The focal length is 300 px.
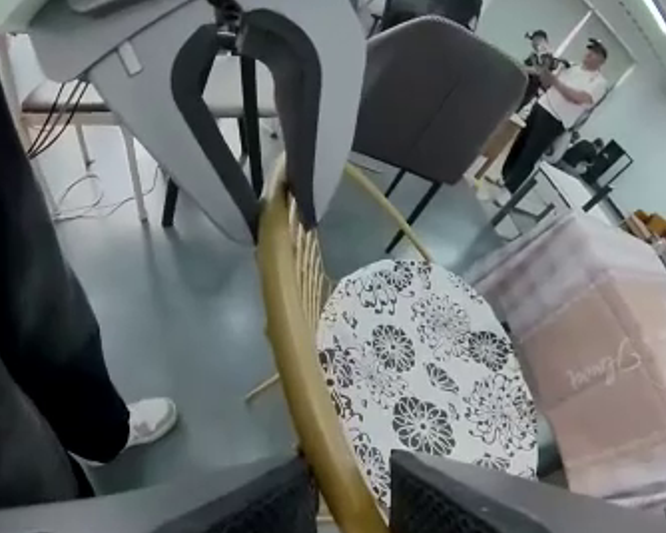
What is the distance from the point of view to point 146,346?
2.430ft

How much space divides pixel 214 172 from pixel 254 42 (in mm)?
59

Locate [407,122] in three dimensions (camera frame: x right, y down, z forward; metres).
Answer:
(0.187, -0.372, 0.733)

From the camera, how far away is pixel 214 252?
978mm

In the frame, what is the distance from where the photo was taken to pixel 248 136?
2.678ft

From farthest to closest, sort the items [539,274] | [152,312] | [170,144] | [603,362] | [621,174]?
[621,174] → [152,312] → [539,274] → [603,362] → [170,144]

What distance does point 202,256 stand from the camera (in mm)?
955

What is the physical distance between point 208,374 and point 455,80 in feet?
3.099

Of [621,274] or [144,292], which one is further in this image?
[144,292]

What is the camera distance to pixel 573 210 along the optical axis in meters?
0.551

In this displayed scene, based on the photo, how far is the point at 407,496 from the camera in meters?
0.081

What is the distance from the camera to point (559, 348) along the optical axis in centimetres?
53.9

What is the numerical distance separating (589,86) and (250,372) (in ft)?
10.132

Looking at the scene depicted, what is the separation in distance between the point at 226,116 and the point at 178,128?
0.828 meters

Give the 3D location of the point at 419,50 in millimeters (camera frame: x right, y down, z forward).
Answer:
(175, -461, 562)

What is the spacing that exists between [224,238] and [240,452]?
68.3cm

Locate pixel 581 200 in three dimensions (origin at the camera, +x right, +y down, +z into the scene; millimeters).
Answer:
(1260, -375, 1265)

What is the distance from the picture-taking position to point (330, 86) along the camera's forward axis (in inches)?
4.40

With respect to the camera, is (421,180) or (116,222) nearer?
(116,222)

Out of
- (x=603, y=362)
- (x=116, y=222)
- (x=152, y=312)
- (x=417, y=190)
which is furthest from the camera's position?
(x=417, y=190)

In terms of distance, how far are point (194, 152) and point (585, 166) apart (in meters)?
5.986

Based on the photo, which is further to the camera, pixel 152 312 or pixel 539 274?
pixel 152 312

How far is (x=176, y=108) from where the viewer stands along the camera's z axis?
0.328 ft
